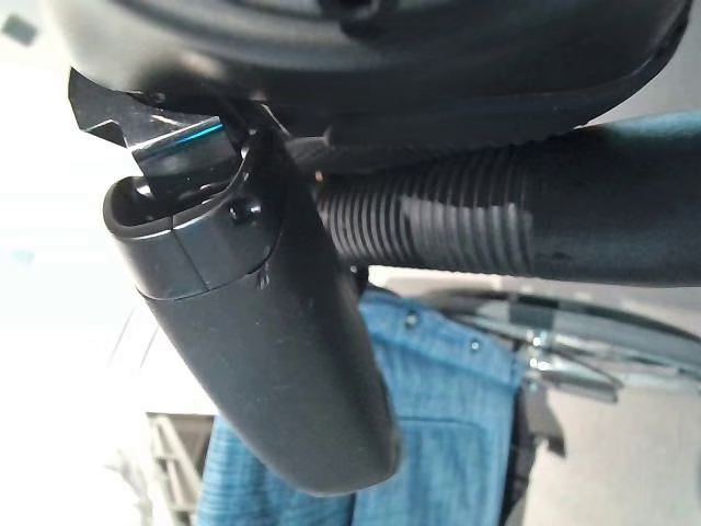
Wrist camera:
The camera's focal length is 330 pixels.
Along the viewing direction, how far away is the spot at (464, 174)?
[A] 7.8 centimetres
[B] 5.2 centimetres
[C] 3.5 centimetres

[A] 7.8 centimetres

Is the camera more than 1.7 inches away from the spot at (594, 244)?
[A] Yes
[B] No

[A] Yes

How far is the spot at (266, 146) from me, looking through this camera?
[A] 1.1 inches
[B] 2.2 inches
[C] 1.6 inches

[B] 2.2 inches

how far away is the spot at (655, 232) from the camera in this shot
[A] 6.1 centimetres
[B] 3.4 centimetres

[A] 6.1 centimetres

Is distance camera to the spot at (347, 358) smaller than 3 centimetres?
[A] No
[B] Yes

[A] No

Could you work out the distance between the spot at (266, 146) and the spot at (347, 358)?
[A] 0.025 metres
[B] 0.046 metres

[B] 0.046 metres

